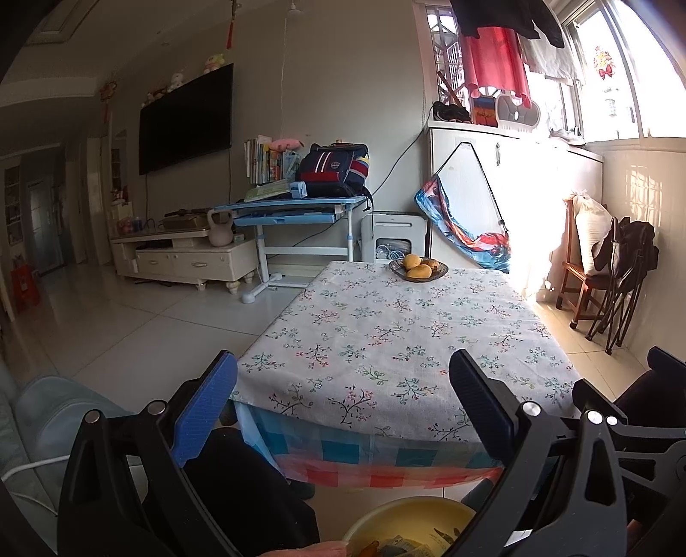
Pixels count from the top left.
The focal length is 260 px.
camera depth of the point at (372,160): 1.494 metres
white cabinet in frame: yep
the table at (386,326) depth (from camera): 0.429 metres
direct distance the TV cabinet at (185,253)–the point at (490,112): 2.283 metres
